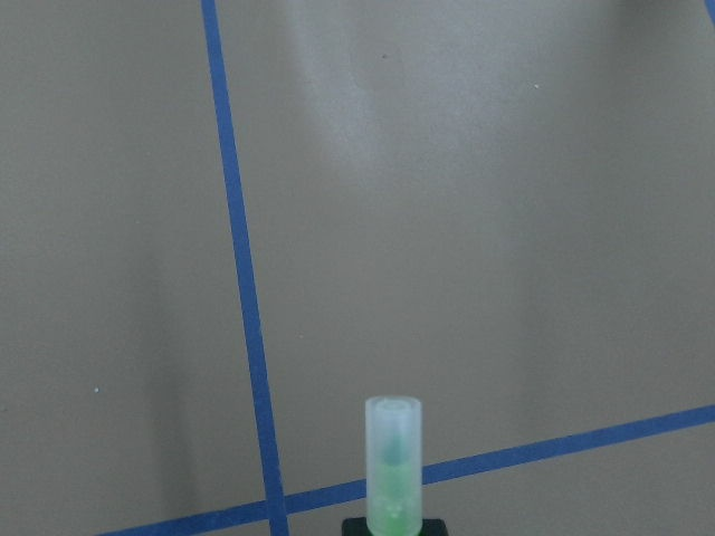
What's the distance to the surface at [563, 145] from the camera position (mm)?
372 mm
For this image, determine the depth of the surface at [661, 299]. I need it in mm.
347 mm
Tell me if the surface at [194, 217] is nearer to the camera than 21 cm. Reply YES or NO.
NO
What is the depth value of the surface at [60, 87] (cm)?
35.0 cm
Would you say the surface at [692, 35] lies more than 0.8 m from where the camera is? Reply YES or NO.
NO
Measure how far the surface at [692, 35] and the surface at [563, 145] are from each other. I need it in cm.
15.7 cm
